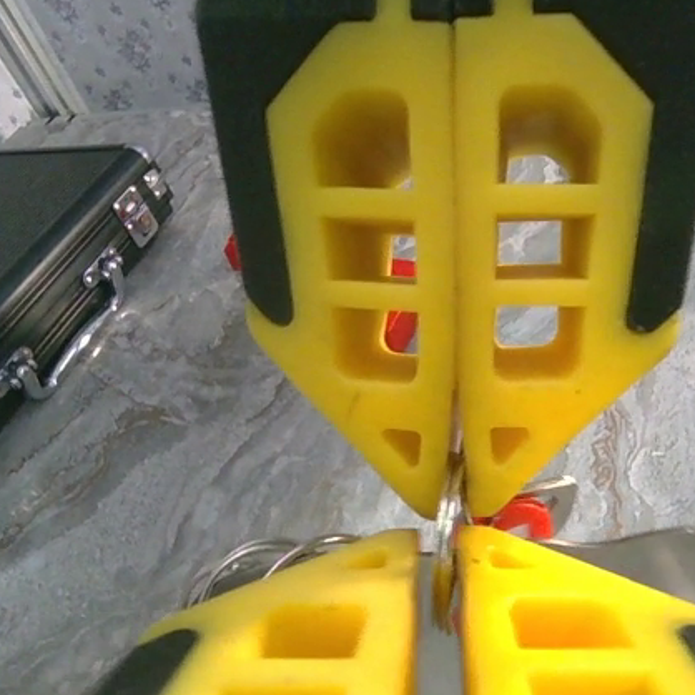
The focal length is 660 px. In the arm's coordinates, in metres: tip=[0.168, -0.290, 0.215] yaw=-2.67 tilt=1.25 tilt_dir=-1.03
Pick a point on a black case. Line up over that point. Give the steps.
Black case: at (12, 243)
Where the gripper would land: (434, 564)
Error right in the picture ≈ -0.304 m
Error up in the picture ≈ 0.293 m
Picture right, in the arm's axes = (cos(yaw), sin(yaw)) = (cos(-2.67), sin(-2.67)) = (-0.891, -0.454)
Picture up, in the arm's axes = (-sin(yaw), cos(yaw)) = (0.454, -0.891)
Move = error right × picture right + error up × picture up = -0.304 × (-0.891, -0.454) + 0.293 × (0.454, -0.891) = (0.404, -0.123) m
Target = tip + move = (0.168, -0.290) + (0.404, -0.123) = (0.572, -0.413) m
Length of the move = √(0.404² + (-0.123)²) = 0.422 m
Lined up before moving (within 0.02 m)? 0.422 ≥ 0.02, so no
